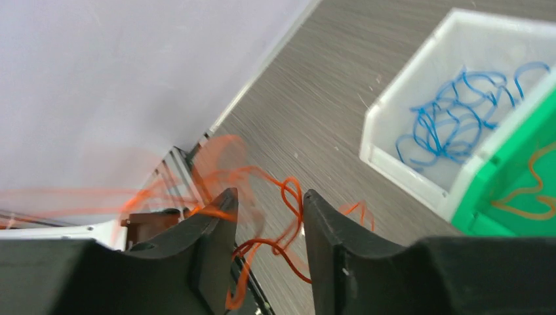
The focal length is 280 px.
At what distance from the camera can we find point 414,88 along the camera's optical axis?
314 millimetres

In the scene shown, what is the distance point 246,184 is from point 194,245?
419 mm

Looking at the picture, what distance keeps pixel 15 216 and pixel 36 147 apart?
162mm

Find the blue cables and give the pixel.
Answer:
(452, 112)

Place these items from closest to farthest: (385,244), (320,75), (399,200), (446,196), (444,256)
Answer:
(444,256) < (385,244) < (446,196) < (399,200) < (320,75)

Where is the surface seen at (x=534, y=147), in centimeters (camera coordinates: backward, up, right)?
(-24.4, 1.1, 22.6)

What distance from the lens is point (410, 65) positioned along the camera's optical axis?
303mm

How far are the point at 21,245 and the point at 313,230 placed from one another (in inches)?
3.71

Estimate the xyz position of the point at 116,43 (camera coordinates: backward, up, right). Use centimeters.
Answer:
(-51.4, 21.5, -28.9)

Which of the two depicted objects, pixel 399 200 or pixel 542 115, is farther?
pixel 399 200

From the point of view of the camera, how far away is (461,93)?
33.1 centimetres

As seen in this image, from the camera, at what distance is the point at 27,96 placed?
0.490 metres

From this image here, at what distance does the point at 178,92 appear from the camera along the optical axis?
62.3cm

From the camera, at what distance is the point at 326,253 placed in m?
0.085

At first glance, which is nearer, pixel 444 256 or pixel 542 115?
pixel 444 256

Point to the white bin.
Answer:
[393,154]

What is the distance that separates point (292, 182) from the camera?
43.6 cm

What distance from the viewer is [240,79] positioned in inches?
26.77

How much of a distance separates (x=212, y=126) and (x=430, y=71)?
0.453 meters
